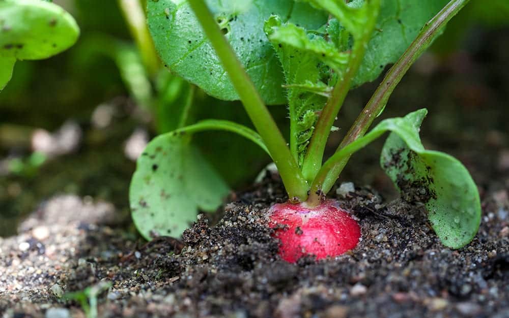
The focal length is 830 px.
From the camera, how far is the spot at pixel (311, 71)?
a) 38.8 cm
b) 23.2 cm
Answer: b
Give me the depth of the spot at pixel (202, 257).
a) 36.2 cm
b) 22.2 cm
Answer: b
Calculate the distance from the radish at pixel (313, 230) to the spot at pixel (276, 94).
a) 2.6 cm
b) 5.0 cm
Answer: b
Estimate the camera's range to the radish at pixel (313, 230).
a) 38.3 cm
b) 22.1 cm
Answer: b
